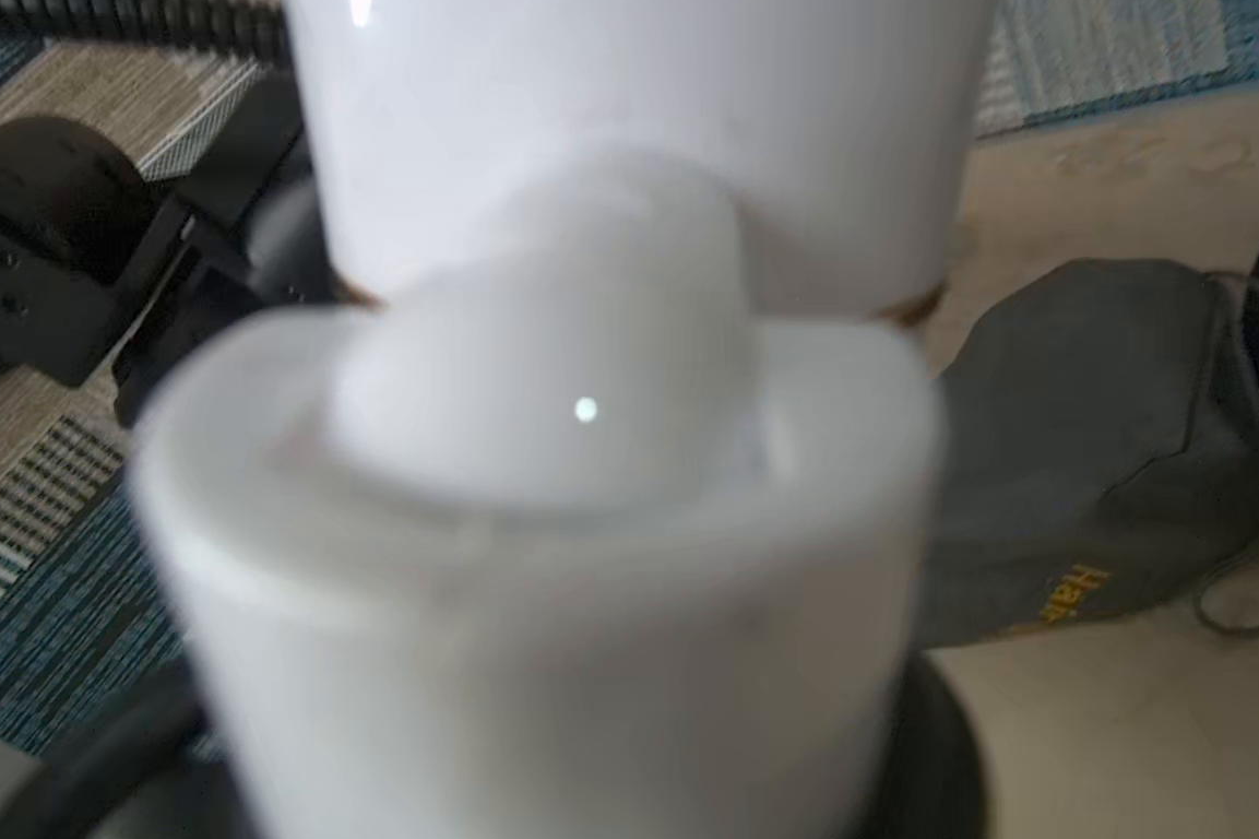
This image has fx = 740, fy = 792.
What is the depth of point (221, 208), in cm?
24.6
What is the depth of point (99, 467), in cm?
69.6
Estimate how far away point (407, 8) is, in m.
0.06
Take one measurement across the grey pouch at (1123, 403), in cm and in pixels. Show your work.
True span: about 16.0 cm
Edges: (1118, 261), (1131, 611)
Apparent span = sqrt((1131 - 1118)^2 + (611 - 261)^2) = 350 px
